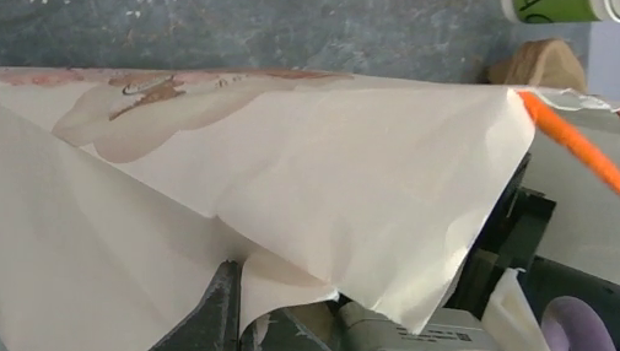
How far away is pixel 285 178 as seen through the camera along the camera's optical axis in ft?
0.455

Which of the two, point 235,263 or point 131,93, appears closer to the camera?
point 235,263

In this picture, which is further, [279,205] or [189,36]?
[189,36]

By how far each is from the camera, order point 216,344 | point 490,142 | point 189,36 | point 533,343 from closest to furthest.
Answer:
point 216,344 < point 490,142 < point 533,343 < point 189,36

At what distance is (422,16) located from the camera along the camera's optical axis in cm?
54.4

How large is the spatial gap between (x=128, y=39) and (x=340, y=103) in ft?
0.832

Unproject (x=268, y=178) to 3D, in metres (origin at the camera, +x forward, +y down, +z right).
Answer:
(0.140, 0.001, -0.011)

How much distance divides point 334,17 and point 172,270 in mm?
357

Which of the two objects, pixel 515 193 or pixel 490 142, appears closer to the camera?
pixel 490 142

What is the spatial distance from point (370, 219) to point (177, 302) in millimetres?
69

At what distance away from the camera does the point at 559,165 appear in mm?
253

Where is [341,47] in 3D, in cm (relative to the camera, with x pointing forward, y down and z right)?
(47.9, -11.2, 2.6)

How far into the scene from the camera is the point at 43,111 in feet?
0.635

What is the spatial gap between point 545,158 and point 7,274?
0.248 metres

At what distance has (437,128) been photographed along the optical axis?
0.136m

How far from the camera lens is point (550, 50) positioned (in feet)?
1.864

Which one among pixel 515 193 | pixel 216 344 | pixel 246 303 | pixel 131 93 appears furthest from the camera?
pixel 515 193

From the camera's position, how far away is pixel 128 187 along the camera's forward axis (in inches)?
6.50

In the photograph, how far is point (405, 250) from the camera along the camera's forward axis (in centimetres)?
12.5

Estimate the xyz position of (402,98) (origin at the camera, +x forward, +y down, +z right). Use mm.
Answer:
(144, -20, 24)

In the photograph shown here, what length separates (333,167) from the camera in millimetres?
137

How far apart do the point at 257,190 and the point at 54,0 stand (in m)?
0.258

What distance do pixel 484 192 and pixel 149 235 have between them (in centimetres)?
9.9
